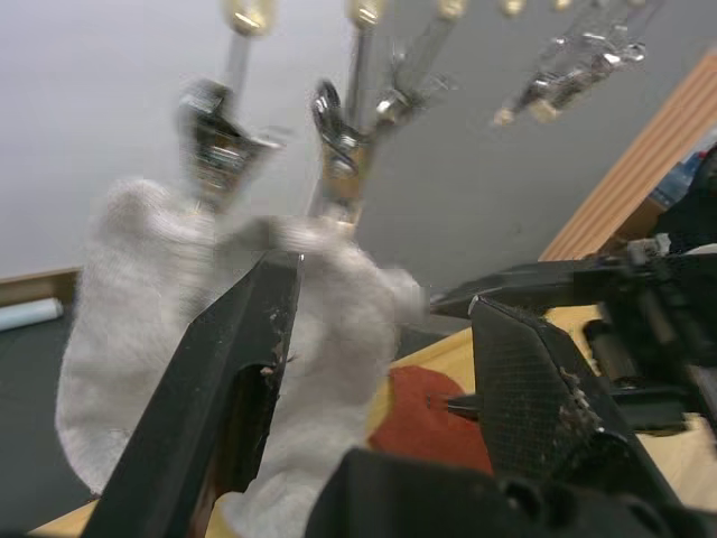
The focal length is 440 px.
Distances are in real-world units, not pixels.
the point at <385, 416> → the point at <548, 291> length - 18.2 cm
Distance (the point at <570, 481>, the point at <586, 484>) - 0.3 cm
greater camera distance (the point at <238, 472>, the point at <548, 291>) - the point at <548, 291>
